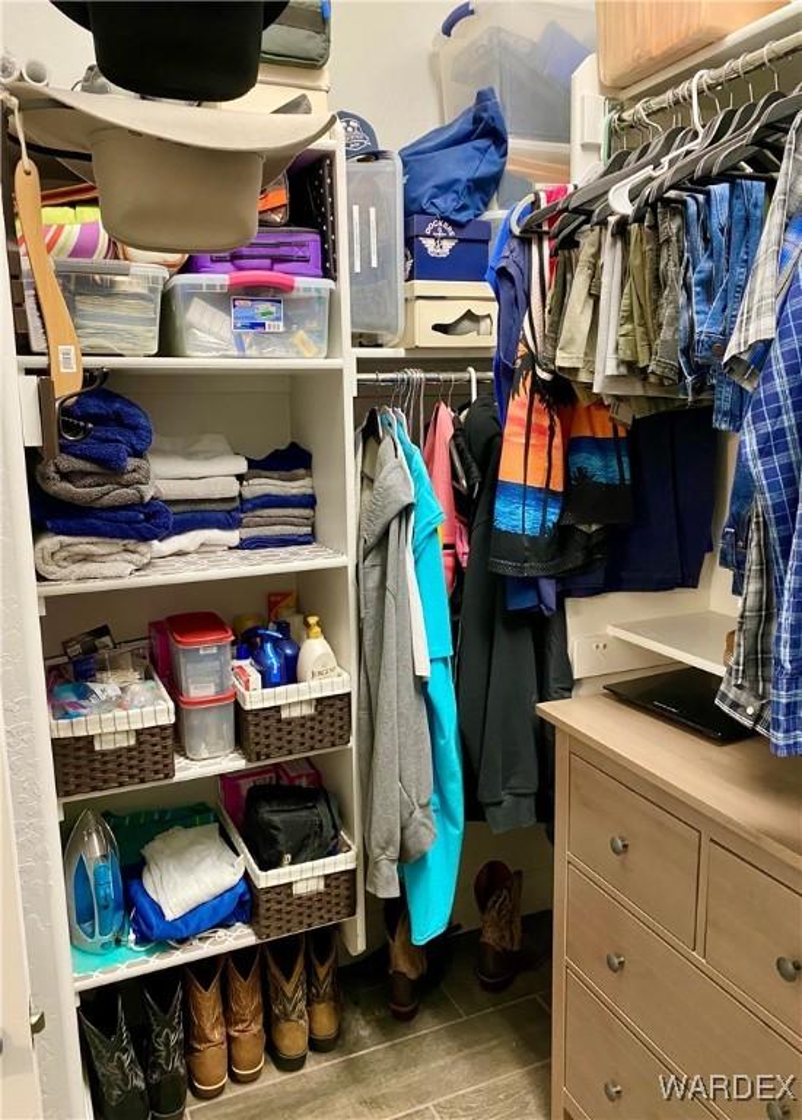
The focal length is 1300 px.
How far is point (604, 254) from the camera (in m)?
2.18
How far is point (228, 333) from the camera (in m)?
2.36
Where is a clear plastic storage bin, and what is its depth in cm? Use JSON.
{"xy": [376, 245], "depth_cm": 256.5}
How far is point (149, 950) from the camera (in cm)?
246.1
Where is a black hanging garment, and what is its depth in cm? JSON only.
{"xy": [503, 665], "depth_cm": 253.8}
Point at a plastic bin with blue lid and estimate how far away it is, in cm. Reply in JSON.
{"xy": [245, 315], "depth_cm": 236.1}
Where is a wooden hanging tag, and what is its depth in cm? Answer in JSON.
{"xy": [47, 288], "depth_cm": 179.0}
